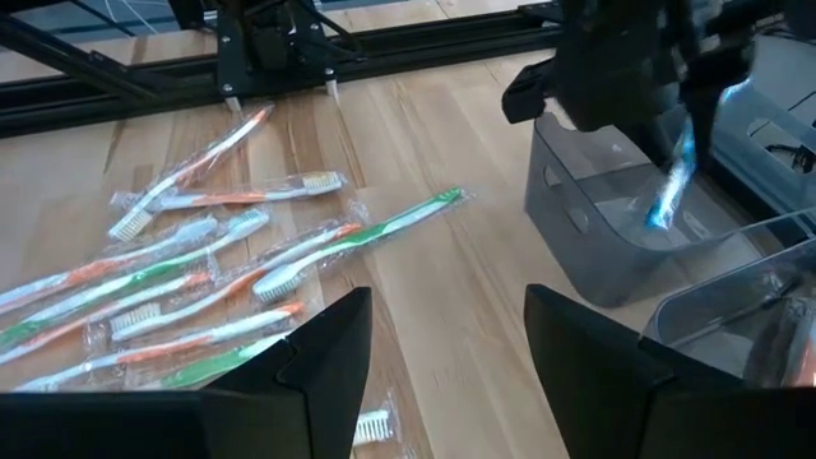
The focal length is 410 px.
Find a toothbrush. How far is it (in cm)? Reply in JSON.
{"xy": [282, 281], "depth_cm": 30.9}
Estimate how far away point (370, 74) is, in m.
0.484
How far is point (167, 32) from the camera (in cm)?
54.7
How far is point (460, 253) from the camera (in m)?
0.328
